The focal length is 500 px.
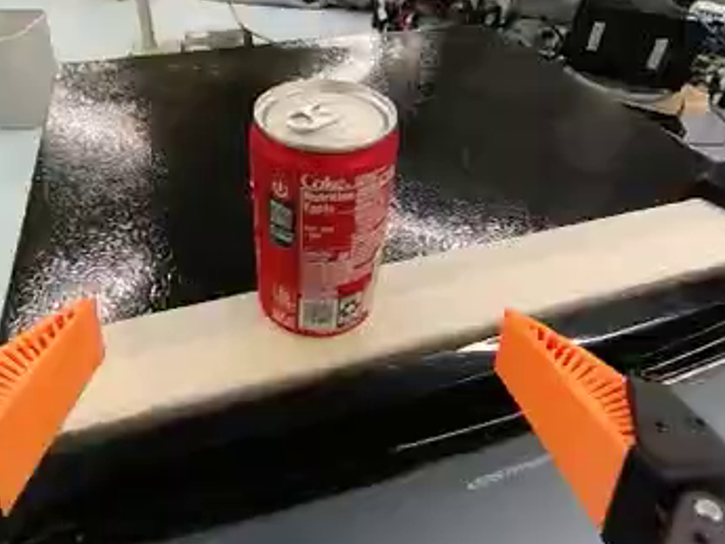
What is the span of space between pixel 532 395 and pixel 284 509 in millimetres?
111

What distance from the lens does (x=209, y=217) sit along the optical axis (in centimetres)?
30.1

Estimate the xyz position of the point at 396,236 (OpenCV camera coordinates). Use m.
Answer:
(0.019, -0.022, 0.301)

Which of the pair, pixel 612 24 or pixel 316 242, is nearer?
pixel 316 242

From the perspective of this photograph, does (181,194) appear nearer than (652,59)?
Yes

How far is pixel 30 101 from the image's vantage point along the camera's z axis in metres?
1.752

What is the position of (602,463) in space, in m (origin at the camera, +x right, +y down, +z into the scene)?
(0.057, 0.045, 0.137)

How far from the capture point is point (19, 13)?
67.39 inches

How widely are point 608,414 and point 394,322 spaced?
119mm

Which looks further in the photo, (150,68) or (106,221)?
(150,68)

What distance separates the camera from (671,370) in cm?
27.7

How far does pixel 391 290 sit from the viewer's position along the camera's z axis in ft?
0.868

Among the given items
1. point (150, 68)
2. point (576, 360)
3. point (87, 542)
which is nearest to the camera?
point (576, 360)

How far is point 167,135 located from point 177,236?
12.0 cm

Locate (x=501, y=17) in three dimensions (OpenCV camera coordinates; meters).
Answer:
(0.610, -1.121, 2.165)

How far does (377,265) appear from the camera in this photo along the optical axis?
22.5 centimetres

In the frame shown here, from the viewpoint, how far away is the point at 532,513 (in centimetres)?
34.9

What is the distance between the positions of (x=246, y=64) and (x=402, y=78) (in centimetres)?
15.0

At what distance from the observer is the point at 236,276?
270 millimetres

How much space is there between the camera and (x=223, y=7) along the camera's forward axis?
298.4cm

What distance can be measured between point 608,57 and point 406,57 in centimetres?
126.6

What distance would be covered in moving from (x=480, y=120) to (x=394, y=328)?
0.763ft

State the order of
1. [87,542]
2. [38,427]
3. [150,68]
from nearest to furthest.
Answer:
[38,427], [87,542], [150,68]
